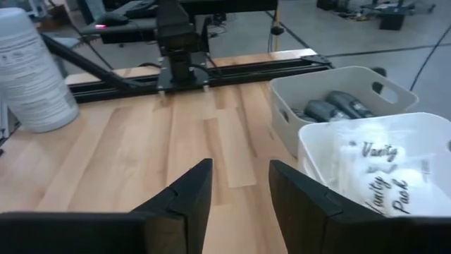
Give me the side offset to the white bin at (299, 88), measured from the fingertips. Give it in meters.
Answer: 0.129 right
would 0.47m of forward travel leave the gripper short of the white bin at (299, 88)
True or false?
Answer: false
